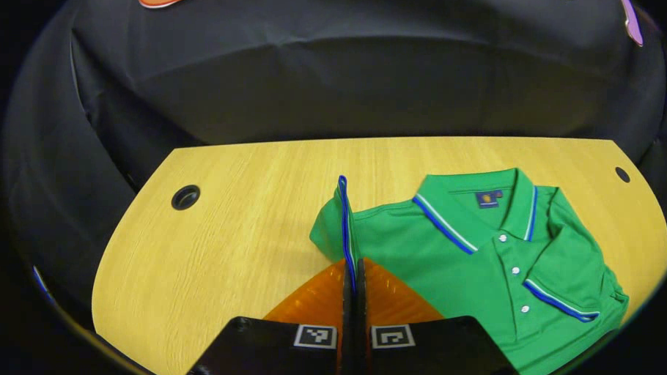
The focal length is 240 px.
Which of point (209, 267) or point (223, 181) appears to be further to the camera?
point (223, 181)

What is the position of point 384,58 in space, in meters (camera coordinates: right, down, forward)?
(0.062, -0.190, 0.255)

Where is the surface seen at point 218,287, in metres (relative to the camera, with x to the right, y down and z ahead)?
(-0.126, 0.123, 0.209)

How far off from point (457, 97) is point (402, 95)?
0.271ft

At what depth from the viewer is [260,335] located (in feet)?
0.214

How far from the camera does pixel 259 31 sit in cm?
23.8

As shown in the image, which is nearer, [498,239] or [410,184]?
[498,239]

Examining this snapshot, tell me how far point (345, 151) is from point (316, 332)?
0.971ft

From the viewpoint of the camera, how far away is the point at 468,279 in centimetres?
17.9

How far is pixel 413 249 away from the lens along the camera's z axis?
218 millimetres

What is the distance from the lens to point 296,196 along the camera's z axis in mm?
291

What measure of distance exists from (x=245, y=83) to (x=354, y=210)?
0.257 metres

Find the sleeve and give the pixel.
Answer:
(334,216)

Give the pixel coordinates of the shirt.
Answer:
(478, 267)

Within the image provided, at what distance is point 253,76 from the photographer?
29.0 cm

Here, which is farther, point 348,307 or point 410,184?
point 410,184

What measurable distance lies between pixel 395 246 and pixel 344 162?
0.154m

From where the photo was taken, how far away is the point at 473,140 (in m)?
0.319

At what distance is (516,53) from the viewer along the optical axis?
204 millimetres
